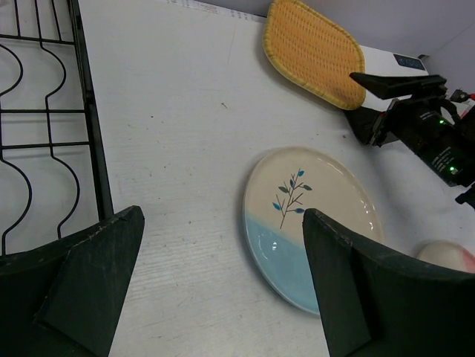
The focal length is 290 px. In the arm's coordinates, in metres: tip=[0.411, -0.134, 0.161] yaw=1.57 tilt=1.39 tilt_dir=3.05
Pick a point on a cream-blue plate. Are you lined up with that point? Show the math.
Cream-blue plate: pixel (297, 201)
Where the gripper would land if lowered straight down: (158, 266)
Offset right in the image: about 0.156 m
Offset up in the image: about 0.090 m
Image right, in the arm's axes = (cos(yaw), sin(yaw)) = (cos(1.57), sin(1.57)) = (0.001, 1.000)
Image up, in the arm's axes = (-sin(yaw), cos(yaw)) = (-1.000, 0.001)
Move = offset right * image right + offset up * image up = 0.156 * (0.001, 1.000) + 0.090 * (-1.000, 0.001) = (-0.090, 0.156) m
Target = tip + move = (0.411, -0.134) + (-0.090, 0.156) = (0.321, 0.022) m
Distance to move = sqrt((-0.090)^2 + 0.156^2) = 0.180 m
Lined up (within 0.02 m)? 0.180 >= 0.02, so no
